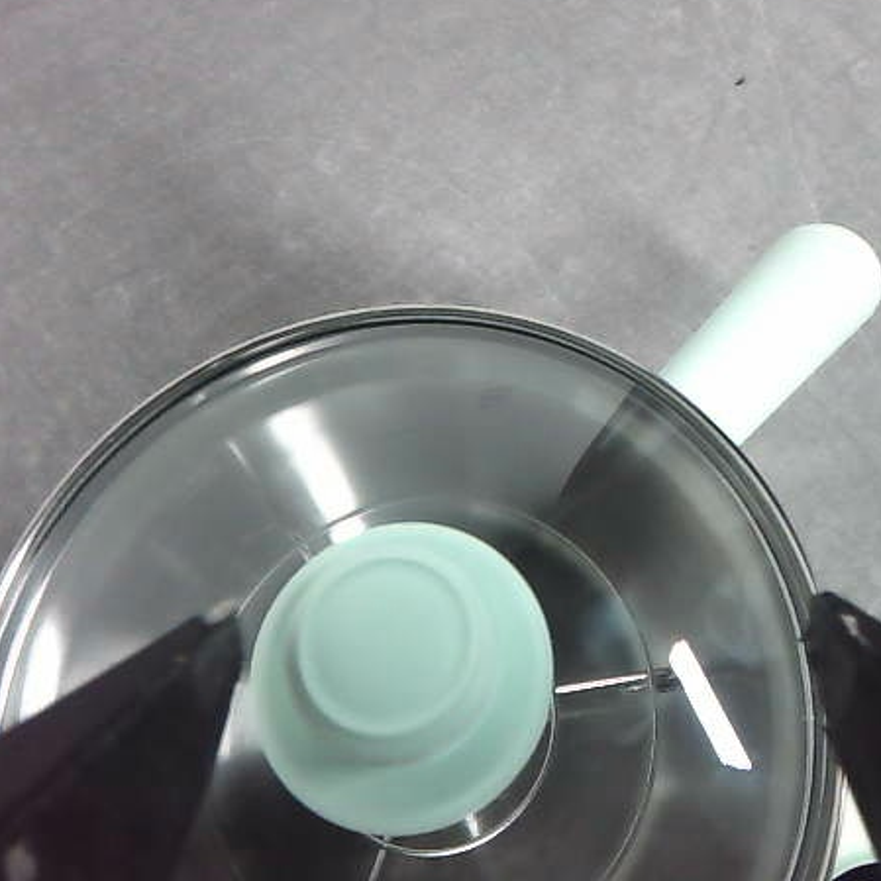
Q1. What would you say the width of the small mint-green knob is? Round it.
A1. About 2 inches.

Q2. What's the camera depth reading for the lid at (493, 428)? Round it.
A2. About 8 inches.

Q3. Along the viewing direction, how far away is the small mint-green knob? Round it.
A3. About 5 inches.

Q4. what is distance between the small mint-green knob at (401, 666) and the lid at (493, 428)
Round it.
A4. About 3 inches.

